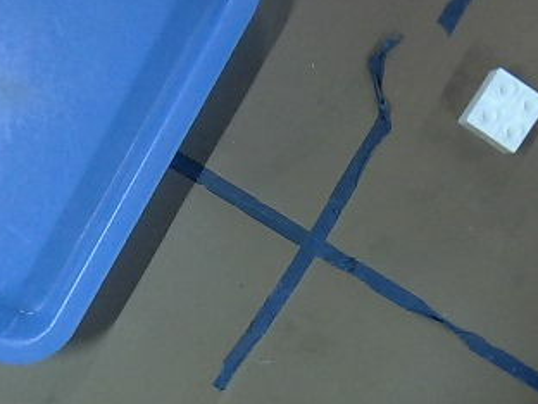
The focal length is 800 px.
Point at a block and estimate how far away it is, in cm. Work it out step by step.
Location: (507, 107)
Edges: (485, 138), (524, 81)
Span in the image = sqrt((524 - 485)^2 + (138 - 81)^2) = 69 px
Actual span: about 3.5 cm
Depth = focal length * actual span / span in the image = 800 * 3.5 / 69 = 40.6 cm
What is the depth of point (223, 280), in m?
0.461
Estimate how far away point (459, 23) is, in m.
0.431
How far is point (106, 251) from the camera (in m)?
0.428
